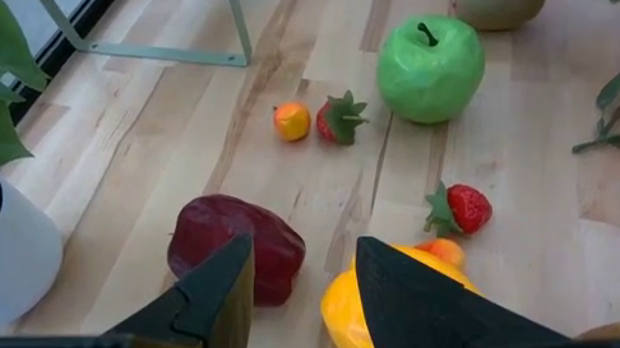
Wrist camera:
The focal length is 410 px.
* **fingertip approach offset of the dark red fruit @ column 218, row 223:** 12.3 centimeters
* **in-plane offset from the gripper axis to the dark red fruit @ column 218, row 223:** left: 3.9 centimeters and down: 5.2 centimeters
